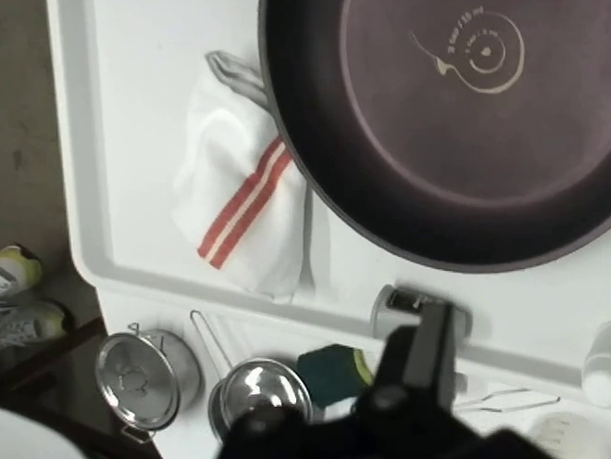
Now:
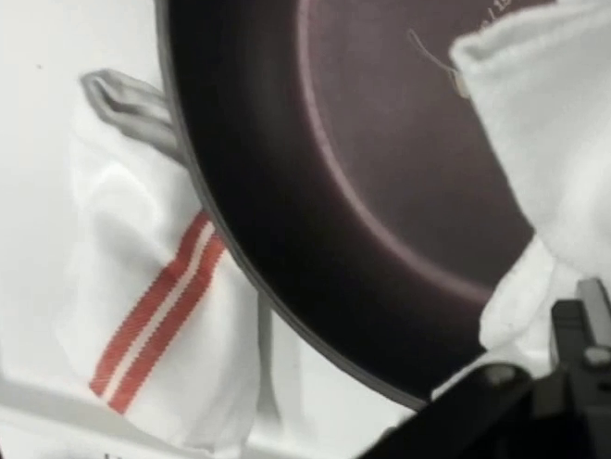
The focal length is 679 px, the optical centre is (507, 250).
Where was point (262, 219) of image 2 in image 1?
[314, 146]
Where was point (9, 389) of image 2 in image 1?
[119, 271]
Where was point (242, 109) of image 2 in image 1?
[303, 77]
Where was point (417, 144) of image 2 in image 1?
[412, 102]
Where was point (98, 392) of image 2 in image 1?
[203, 255]
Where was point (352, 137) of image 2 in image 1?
[371, 97]
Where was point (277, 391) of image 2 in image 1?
[313, 268]
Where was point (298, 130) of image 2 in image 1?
[337, 91]
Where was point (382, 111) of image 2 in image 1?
[391, 81]
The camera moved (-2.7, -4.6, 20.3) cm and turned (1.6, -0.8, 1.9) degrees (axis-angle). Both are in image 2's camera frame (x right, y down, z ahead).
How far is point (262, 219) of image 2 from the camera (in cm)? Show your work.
In image 1: (314, 146)
Lens distortion: small
Corrected for the turn = (314, 146) rotated by (-1.6, 0.8, -1.9) degrees = (322, 172)
Parallax in x = 322 - 262 = 60 px
Pixels from centre = 322 - 507 = -185 px
Depth = (focal length * move right - pixels from centre * move ahead) / parallax = (679 * (-2.7) - (-185) * 20.3) / 60 = (-1833.3 - (-3755.5)) / 60 = 1922.2 / 60 = 32.0 cm
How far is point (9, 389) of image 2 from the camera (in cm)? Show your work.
In image 1: (119, 271)
Lens distortion: small
Corrected for the turn = (119, 271) rotated by (-1.6, 0.8, -1.9) degrees = (132, 302)
Parallax in x = 132 - 9 = 123 px
Pixels from centre = 132 - 507 = -375 px
Depth = (focal length * move right - pixels from centre * move ahead) / parallax = (679 * (-2.7) - (-375) * 20.3) / 123 = (-1833.3 - (-7612.5)) / 123 = 5779.2 / 123 = 47.0 cm
